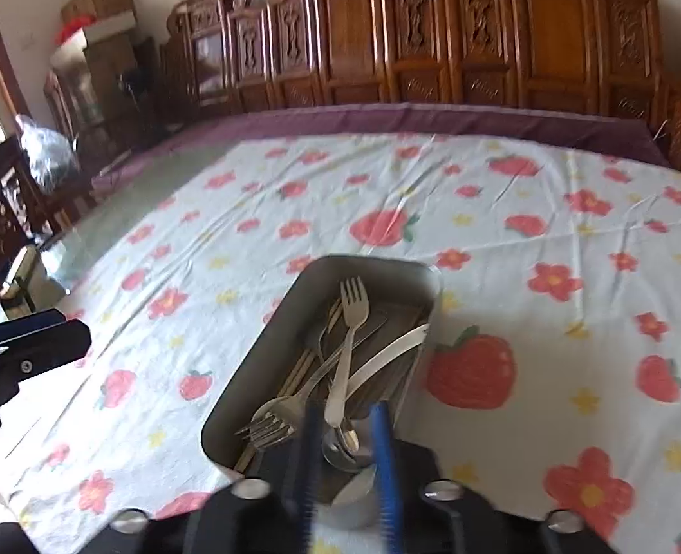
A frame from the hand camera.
> Of the two, the point at (321, 104) and the tray seen at (258, 370), which one is farther back? Answer in a sentence.
As for the point at (321, 104) and the tray seen at (258, 370), the farther away is the point at (321, 104).
> Of the two, the point at (146, 270) and the point at (665, 495), which one is farther back? Answer in a sentence.
As for the point at (146, 270) and the point at (665, 495), the farther away is the point at (146, 270).
> Of the two, the point at (172, 211) and the point at (589, 216), which one is farther back? Answer in a sentence.
As for the point at (172, 211) and the point at (589, 216), the farther away is the point at (172, 211).
> Of the two, the point at (320, 13) and the point at (108, 317), which one is farther back? Answer in a sentence.
As for the point at (320, 13) and the point at (108, 317), the farther away is the point at (320, 13).
> Can you measure the tray seen at (258, 370) to the point at (321, 104) (cm)? Answer in a sentence.
The 3D distance between the tray seen at (258, 370) and the point at (321, 104) comes to 134.3 centimeters.
> How far off is the point at (320, 13) from the point at (146, 270) (cm)? Answer in a sentence.
Between the point at (146, 270) and the point at (320, 13), the distance is 122.2 centimeters.
> Tell me the distance between the point at (172, 211) and the point at (665, 495). (in cm) Answer in a sentence.
As the crow flies, the point at (172, 211) to the point at (665, 495) is 75.7 centimeters.
